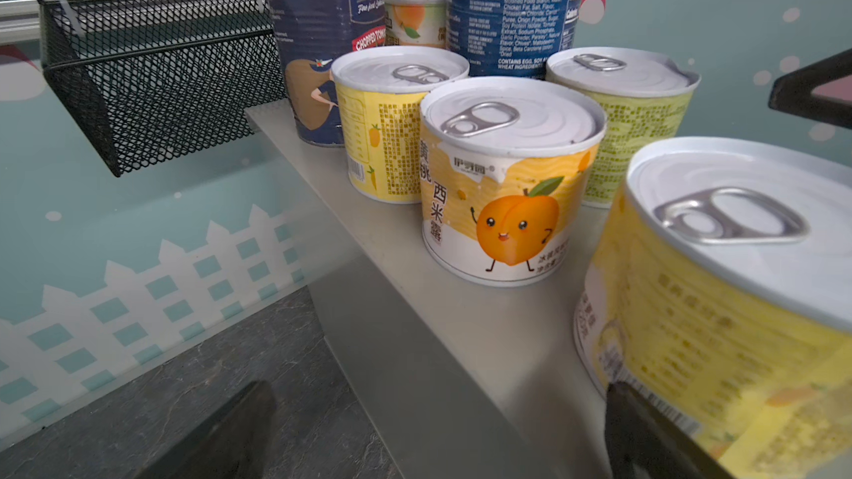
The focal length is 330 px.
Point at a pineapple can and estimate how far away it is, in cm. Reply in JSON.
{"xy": [743, 306], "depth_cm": 6.8}
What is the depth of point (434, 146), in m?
0.128
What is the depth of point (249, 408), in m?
0.085
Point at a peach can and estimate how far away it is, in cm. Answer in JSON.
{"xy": [511, 134], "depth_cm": 12.5}
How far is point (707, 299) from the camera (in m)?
0.072
